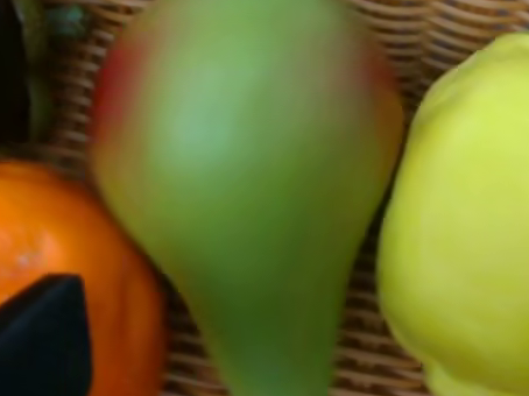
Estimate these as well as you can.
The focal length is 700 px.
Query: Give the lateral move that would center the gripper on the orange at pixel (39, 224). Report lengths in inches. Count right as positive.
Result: -2.6
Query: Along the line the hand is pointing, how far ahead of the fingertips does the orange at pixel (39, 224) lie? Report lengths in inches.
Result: 1.0
